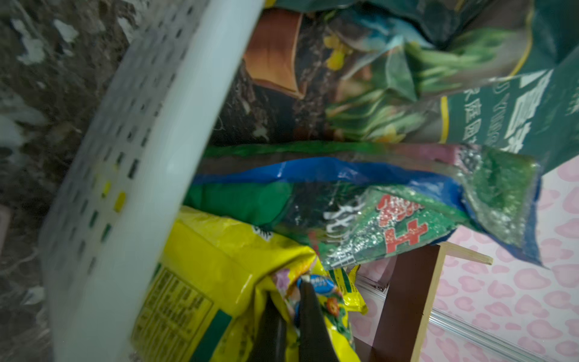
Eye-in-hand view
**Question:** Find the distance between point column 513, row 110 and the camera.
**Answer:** 11.7cm.

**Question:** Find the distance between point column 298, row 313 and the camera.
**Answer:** 7.8cm.

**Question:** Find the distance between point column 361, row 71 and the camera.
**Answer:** 7.7cm.

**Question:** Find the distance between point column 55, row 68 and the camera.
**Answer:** 9.7cm.

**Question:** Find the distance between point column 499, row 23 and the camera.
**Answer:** 7.5cm.

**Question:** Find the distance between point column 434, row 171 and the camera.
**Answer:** 8.5cm.

